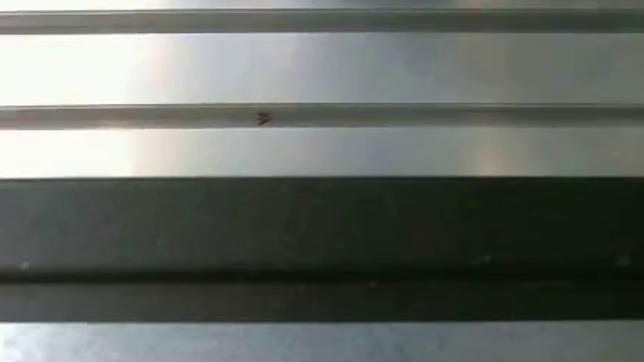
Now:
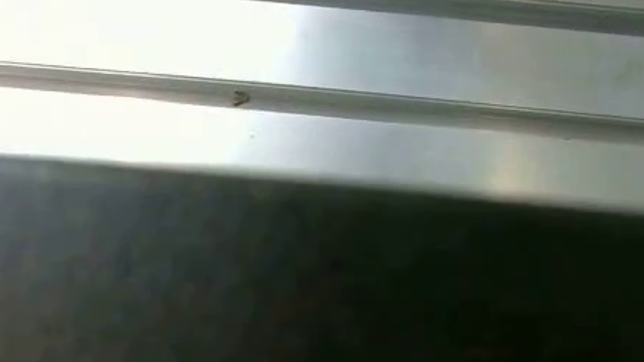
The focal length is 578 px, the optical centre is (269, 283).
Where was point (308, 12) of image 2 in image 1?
[316, 38]
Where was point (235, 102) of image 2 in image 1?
[259, 122]
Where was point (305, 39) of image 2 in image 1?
[315, 63]
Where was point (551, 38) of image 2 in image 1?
[530, 42]
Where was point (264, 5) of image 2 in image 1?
[276, 35]
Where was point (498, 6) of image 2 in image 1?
[480, 18]
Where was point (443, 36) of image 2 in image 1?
[435, 49]
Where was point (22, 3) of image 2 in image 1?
[61, 53]
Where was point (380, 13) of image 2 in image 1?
[379, 34]
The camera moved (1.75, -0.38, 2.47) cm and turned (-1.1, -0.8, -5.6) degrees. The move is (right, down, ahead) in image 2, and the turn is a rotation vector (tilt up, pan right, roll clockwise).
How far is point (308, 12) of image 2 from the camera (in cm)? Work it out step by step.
In image 1: (316, 38)
Lens distortion: small
With the camera's turn undone = (316, 38) rotated by (1.1, 0.8, 5.6) degrees = (349, 31)
Shift in x = 349 - 308 = 41 px
Pixels from centre = 349 - 269 = 80 px
Depth = (focal length * move right - pixels from centre * move ahead) / shift = (578 * 1.75 - 80 * 2.47) / 41 = (1011.5 - 197.6) / 41 = 813.9 / 41 = 19.9 cm
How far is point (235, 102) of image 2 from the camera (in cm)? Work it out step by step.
In image 1: (259, 122)
Lens distortion: small
With the camera's turn undone = (259, 122) rotated by (1.1, 0.8, 5.6) degrees = (283, 110)
Shift in x = 283 - 235 = 48 px
Pixels from centre = 283 - 269 = 14 px
Depth = (focal length * move right - pixels from centre * move ahead) / shift = (578 * 1.75 - 14 * 2.47) / 48 = (1011.5 - 34.58) / 48 = 976.92 / 48 = 20.4 cm
